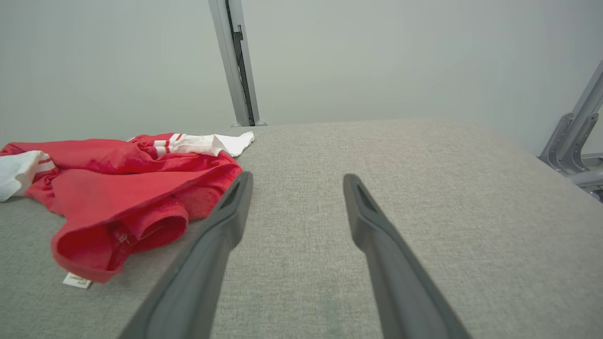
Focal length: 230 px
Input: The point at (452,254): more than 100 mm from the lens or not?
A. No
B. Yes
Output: B. Yes
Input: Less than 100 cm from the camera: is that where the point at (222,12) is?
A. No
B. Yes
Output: B. Yes
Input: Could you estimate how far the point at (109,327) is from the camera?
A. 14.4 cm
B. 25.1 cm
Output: A. 14.4 cm
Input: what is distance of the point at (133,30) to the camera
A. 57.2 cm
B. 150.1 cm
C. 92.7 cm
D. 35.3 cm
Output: A. 57.2 cm
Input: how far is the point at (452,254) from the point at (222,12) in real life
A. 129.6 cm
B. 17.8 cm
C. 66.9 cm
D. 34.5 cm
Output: C. 66.9 cm
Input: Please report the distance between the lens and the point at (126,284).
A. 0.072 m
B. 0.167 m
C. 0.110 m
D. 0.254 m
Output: B. 0.167 m
